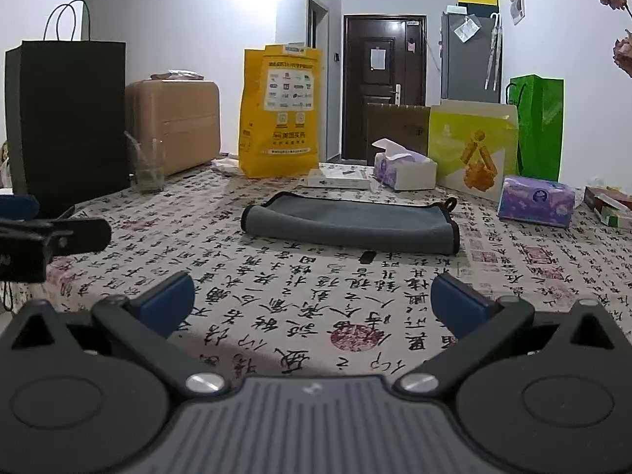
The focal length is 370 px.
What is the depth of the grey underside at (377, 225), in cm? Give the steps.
Real size ≈ 27.5 cm
Edge pixels: (247, 216), (452, 231)
Apparent size = √((452 − 247)² + (231 − 216)²) = 206 px
Depth = focal length × real size ÷ apparent size = 370 × 27.5 ÷ 206 = 49.4 cm
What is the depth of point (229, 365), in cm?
26.9
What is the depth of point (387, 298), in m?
0.348
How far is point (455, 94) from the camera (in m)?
3.119
